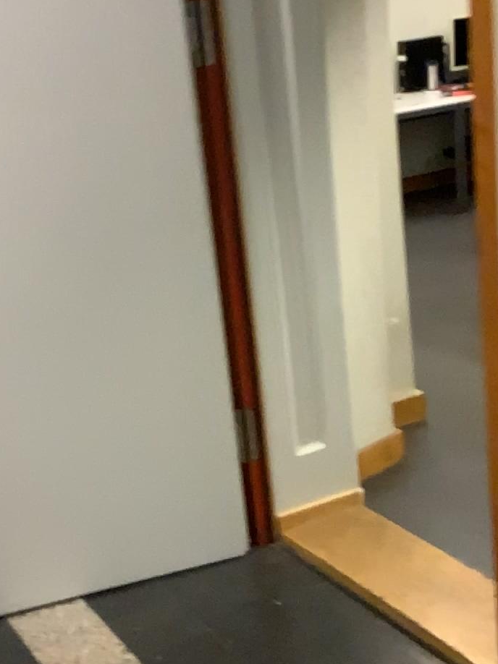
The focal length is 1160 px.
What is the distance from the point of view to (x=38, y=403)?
3006 millimetres

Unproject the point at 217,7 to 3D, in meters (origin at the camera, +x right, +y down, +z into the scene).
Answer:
(-0.08, -0.83, 2.96)

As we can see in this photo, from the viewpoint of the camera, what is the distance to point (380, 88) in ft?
12.1

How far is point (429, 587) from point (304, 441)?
634 mm

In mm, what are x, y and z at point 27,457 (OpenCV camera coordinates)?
(-579, 329, 3034)

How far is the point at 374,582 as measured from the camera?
301 centimetres

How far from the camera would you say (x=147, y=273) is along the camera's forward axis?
3021 mm

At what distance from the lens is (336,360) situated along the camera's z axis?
11.4ft

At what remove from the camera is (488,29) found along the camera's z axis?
5.46 ft

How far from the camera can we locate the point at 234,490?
3265 mm

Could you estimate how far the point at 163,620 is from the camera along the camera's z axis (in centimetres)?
299

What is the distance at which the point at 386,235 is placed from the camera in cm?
381

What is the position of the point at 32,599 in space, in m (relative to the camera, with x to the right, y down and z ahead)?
(-0.58, 0.72, 3.13)
